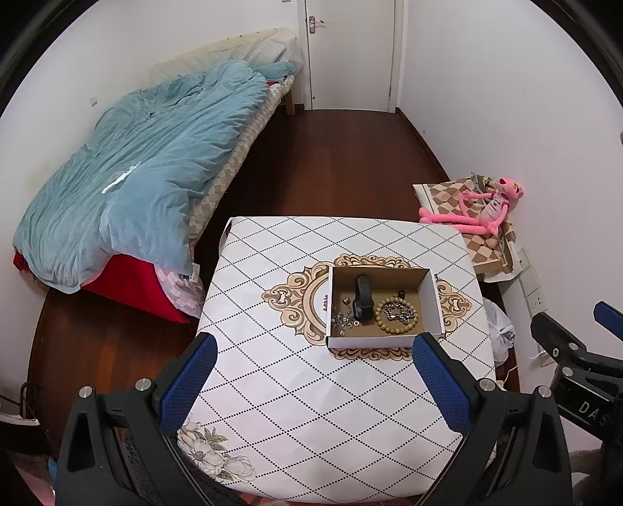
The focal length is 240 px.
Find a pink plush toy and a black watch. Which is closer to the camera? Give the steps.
Pink plush toy: pixel (486, 206), depth ≈ 75.5 cm
Black watch: pixel (361, 299), depth ≈ 38.2 cm
Depths: 38.2 < 75.5
Closer: black watch
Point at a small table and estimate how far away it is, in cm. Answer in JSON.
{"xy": [295, 389], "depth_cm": 34.9}
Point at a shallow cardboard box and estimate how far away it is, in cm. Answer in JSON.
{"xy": [432, 301], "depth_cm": 36.1}
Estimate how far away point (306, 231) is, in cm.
53.6
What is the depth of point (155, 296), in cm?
57.7
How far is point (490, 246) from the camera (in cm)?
76.6
